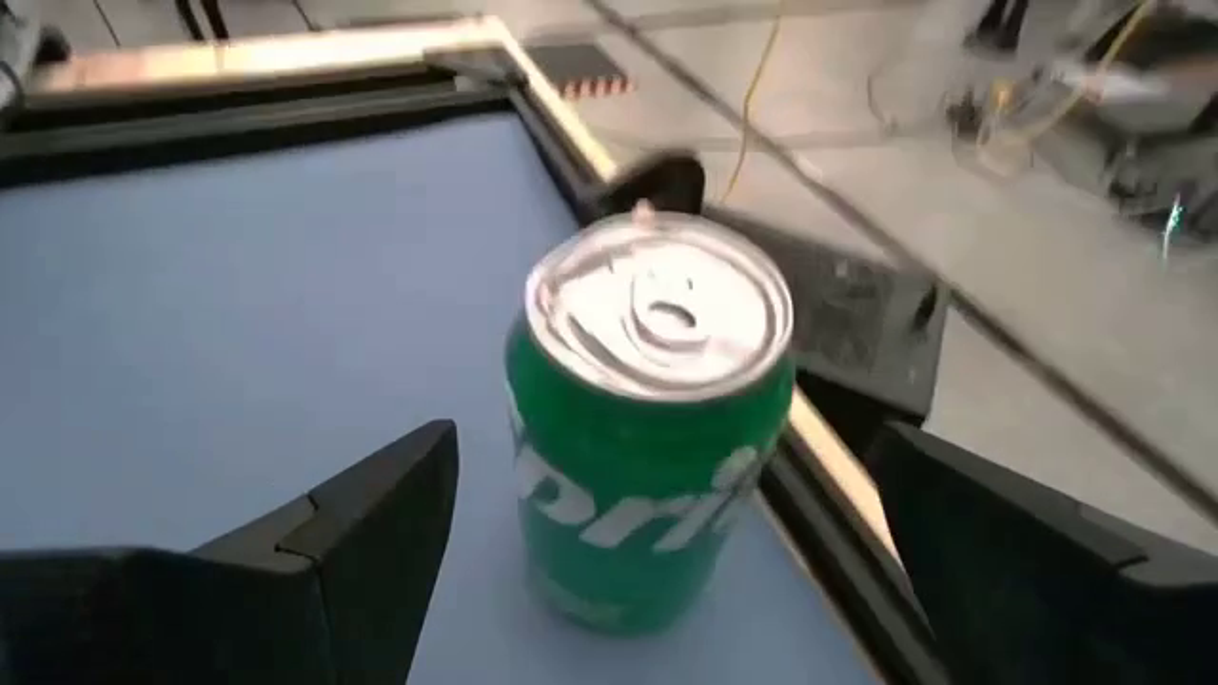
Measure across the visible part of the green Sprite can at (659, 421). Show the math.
True size ≈ 5.7 cm
Opposite edges: (514, 421), (783, 421)
Size in pixels = 783 - 514 = 269 px
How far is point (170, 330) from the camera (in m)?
0.273
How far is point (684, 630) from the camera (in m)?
0.195
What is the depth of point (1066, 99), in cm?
246.9
